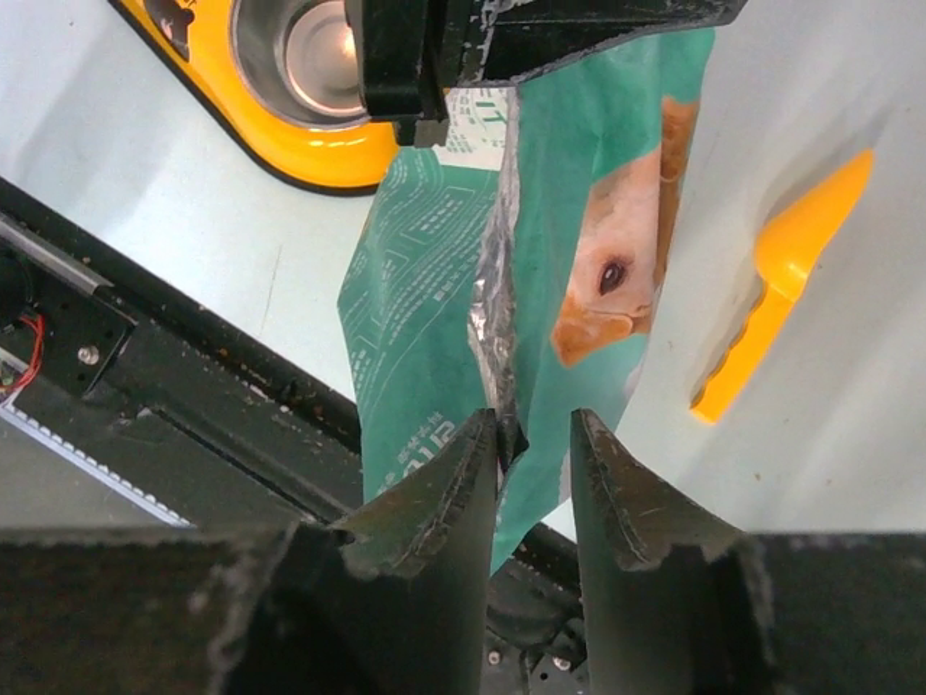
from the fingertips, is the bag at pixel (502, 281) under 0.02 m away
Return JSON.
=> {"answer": false}
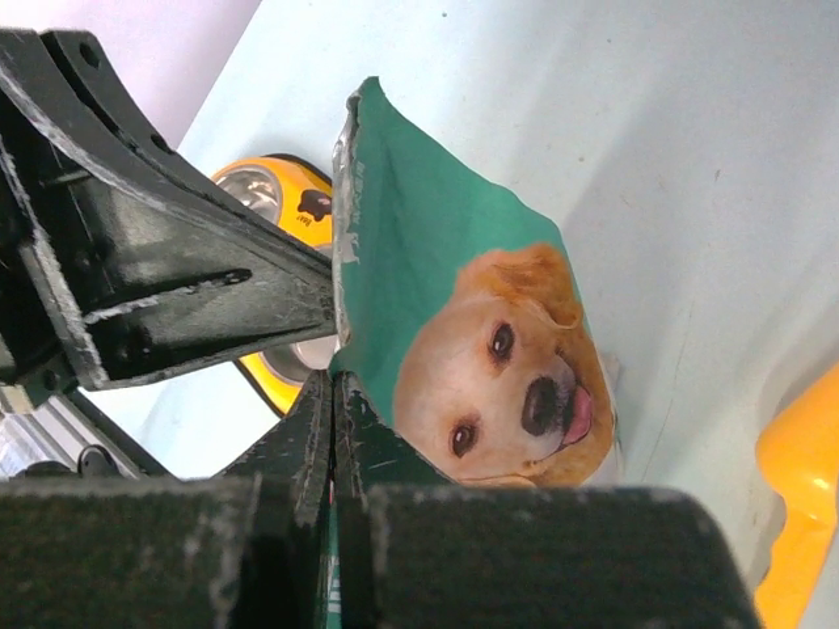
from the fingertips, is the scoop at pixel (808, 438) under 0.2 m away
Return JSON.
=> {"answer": false}
